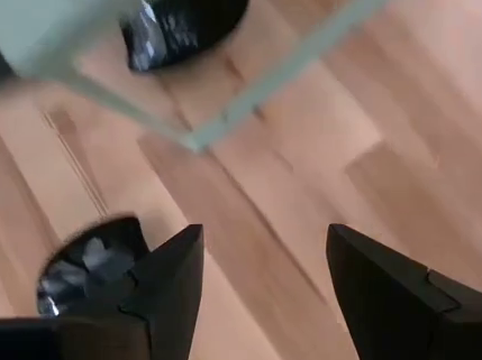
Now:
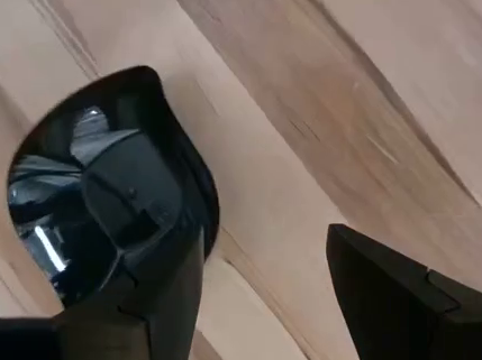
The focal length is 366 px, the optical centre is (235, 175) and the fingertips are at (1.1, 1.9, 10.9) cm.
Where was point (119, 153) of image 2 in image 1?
[111, 264]
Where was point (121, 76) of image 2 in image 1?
[117, 222]
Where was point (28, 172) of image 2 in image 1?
[55, 273]
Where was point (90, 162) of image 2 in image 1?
[93, 268]
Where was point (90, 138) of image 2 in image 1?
[95, 253]
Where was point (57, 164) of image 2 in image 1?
[74, 267]
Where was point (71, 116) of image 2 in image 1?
[86, 239]
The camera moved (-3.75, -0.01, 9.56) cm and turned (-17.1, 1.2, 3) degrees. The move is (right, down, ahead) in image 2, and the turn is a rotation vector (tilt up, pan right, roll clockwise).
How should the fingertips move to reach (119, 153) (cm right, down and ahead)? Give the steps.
Match in image 1: (111, 264)
Lens distortion: small, but the parallax is too slight for a reliable depth
Depth: about 14.6 cm
Right of the camera = (x - centre x) * depth / focal length = (119 - 235) * 14.6 / 366 = -4.6 cm
Down from the camera = (y - centre y) * depth / focal length = (153 - 175) * 14.6 / 366 = -0.9 cm
Offset = (right, down, depth) - fingertips = (-4.6, -0.9, 14.6) - (1.1, 1.9, 10.9) = (-5.7, -2.8, 3.7) cm
If I closed now, would that point be between the fingertips? no
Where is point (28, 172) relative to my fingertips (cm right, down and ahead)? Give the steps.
Match in image 1: (55, 273)
Lens distortion: small, but the parallax is too slight for a reliable depth
Depth: about 15.1 cm
Right of the camera = (x - centre x) * depth / focal length = (28 - 235) * 15.1 / 366 = -8.5 cm
Down from the camera = (y - centre y) * depth / focal length = (172 - 175) * 15.1 / 366 = -0.1 cm
Offset = (right, down, depth) - fingertips = (-8.5, -0.1, 15.1) - (1.1, 1.9, 10.9) = (-9.6, -2.0, 4.2) cm
If I closed now, would that point be between the fingertips? no
